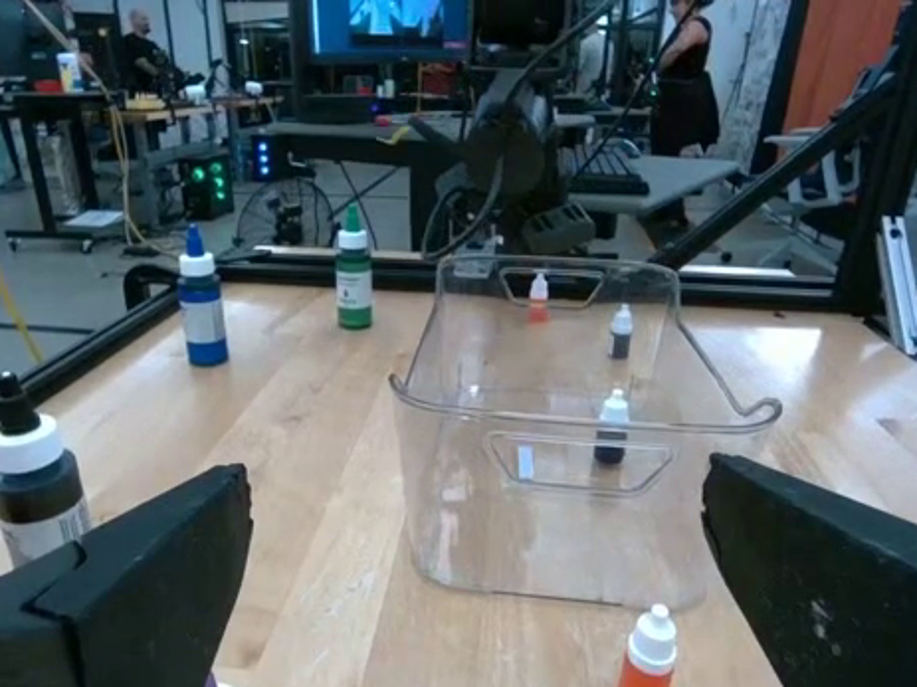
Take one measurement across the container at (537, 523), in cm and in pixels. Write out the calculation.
Physical size ≈ 14.2 cm
Opposite edges: (397, 410), (758, 447)
Size in pixels = √((758 - 397)² + (447 - 410)²) = 363 px
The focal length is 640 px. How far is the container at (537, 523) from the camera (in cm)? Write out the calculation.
Distance = focal length · physical size / size in pixels = 640 · 14.2 / 363 = 25.0 cm
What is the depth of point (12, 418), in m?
0.265
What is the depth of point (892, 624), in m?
0.068
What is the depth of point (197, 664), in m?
0.085
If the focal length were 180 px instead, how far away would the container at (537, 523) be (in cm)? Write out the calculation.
Distance = focal length · physical size / size in pixels = 180 · 14.2 / 363 = 7.0 cm
